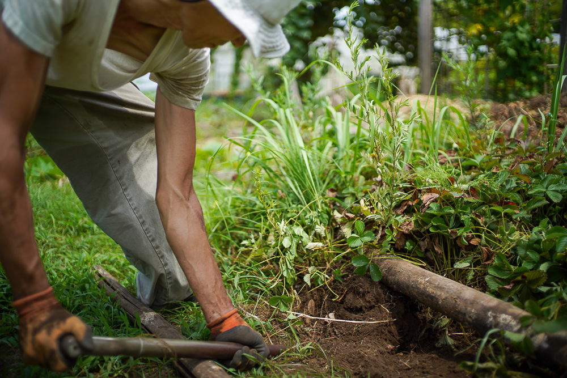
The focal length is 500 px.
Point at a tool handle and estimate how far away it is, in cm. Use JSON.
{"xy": [156, 348], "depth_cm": 102.9}
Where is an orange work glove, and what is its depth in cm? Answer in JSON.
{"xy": [48, 330], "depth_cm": 91.2}
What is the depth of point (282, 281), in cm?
150.7
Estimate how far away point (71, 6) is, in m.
0.932
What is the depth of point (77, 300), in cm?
140.3
